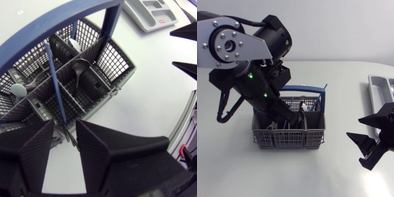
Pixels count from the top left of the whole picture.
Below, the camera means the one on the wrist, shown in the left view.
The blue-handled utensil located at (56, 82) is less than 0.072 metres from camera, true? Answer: no
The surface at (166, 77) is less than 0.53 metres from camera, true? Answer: yes
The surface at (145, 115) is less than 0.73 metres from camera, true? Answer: yes
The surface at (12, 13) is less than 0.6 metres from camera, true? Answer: yes
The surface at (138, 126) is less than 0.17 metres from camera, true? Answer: no
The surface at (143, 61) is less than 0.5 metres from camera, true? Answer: yes
